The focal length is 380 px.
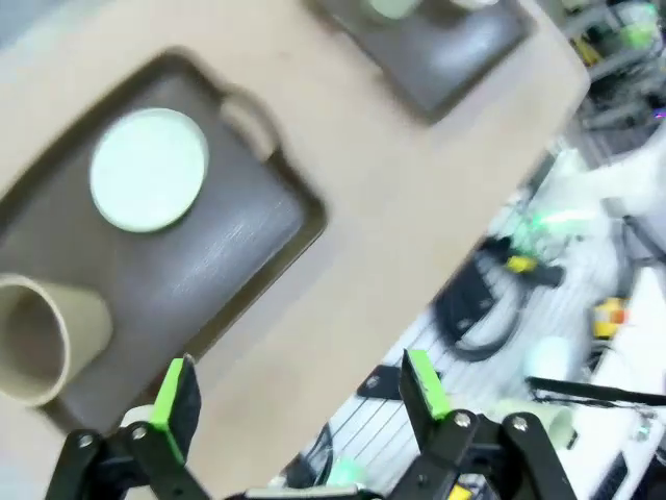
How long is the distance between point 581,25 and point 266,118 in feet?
6.721

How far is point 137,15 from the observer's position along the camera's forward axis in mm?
383

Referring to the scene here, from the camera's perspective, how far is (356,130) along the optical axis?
456 millimetres

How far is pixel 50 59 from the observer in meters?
0.347

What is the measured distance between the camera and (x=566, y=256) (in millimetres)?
707

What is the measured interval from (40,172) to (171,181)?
174 millimetres

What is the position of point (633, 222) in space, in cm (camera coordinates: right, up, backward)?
(61.7, 7.0, -57.6)

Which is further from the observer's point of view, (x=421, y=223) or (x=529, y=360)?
(x=529, y=360)

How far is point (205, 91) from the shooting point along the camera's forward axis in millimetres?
398

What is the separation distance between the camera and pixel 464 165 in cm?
50.1

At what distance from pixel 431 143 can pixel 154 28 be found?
402 mm

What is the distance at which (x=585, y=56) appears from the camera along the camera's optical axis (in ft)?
5.288

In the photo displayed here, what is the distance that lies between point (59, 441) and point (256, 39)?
541 millimetres

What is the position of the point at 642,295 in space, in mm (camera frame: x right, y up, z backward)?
(860, -102, -761)

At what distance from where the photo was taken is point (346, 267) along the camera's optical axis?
439 millimetres

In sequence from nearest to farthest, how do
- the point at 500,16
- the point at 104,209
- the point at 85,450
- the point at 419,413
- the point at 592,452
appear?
the point at 85,450 < the point at 419,413 < the point at 104,209 < the point at 500,16 < the point at 592,452

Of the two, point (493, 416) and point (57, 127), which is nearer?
point (57, 127)

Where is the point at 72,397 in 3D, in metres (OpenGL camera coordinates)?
(-0.279, -0.154, -0.330)

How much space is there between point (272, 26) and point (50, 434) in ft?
1.876

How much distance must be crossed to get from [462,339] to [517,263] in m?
0.178

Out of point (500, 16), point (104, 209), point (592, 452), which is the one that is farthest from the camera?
point (592, 452)

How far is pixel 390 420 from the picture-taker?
58.8 cm

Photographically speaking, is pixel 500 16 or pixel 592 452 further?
pixel 592 452
